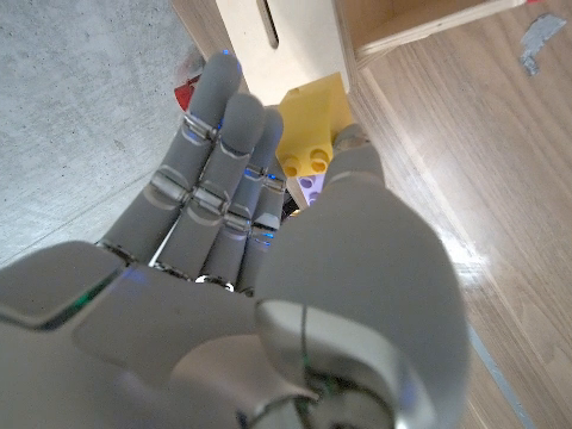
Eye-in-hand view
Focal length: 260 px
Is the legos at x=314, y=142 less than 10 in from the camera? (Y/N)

Y

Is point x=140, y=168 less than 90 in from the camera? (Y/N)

Y

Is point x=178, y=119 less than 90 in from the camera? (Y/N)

Y

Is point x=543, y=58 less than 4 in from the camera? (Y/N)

N

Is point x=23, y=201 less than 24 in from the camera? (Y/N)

N

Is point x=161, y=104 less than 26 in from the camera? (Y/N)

N

